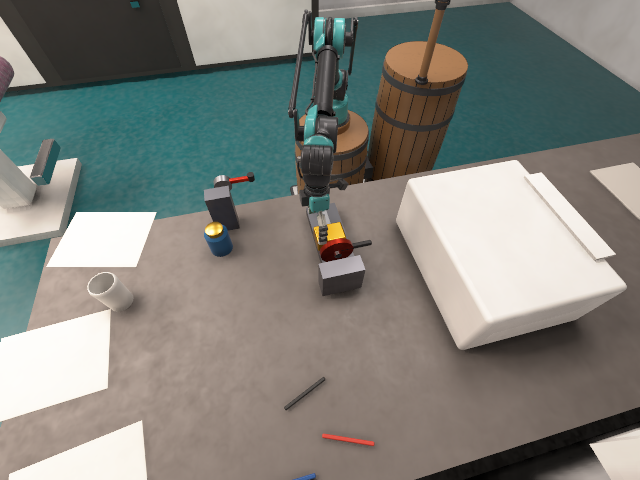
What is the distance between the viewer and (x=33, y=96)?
3.061m

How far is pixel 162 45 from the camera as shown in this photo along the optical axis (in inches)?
118.84

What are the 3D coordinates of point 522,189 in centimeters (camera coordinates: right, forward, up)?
(62.7, 102.5, 15.6)

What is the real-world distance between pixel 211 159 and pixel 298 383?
2115 mm

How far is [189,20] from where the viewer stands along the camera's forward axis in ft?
9.568

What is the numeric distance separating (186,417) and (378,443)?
1.616 ft

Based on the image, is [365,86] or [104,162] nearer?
[104,162]

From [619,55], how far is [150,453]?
479.9cm

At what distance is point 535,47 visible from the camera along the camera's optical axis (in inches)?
144.68

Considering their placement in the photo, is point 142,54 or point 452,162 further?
point 142,54

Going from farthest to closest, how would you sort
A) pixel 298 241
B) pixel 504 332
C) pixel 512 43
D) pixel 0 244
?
pixel 512 43
pixel 0 244
pixel 298 241
pixel 504 332

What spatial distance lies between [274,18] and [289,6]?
0.170m

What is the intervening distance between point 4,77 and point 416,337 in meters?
2.479

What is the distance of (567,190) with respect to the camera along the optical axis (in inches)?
52.26

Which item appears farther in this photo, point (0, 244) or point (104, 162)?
point (104, 162)

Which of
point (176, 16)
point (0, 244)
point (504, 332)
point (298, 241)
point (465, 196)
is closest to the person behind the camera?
point (504, 332)

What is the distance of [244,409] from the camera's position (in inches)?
34.01

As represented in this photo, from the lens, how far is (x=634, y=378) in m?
0.915

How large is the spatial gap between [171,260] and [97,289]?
0.742 feet

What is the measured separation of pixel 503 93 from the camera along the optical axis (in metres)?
3.140

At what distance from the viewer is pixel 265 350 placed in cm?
95.2

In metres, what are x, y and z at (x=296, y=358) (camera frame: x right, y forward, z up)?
(-0.067, 0.940, -0.337)

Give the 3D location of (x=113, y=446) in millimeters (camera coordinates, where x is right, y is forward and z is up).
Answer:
(-507, 812, -507)
